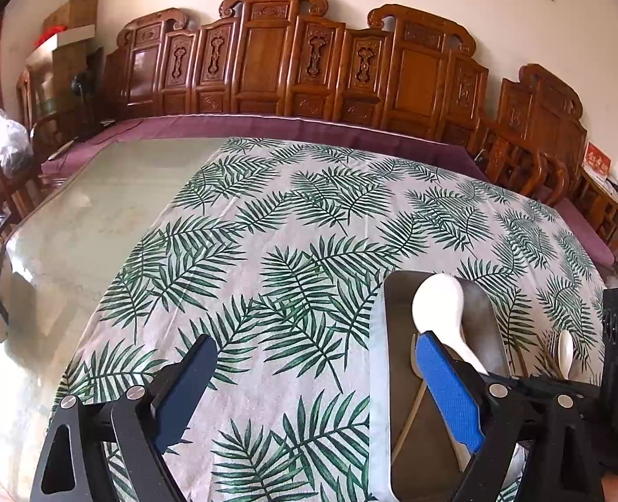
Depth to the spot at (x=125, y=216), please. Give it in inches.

About 13.9 in.

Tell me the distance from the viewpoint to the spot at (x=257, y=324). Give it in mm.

Roughly 249 mm.

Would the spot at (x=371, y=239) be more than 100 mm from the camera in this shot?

yep

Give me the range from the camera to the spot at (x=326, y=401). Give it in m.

It's 0.200 m away.

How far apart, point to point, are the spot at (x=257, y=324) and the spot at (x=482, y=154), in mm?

Close to 1145 mm.

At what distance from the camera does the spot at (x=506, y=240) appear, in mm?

The depth is 397 mm.

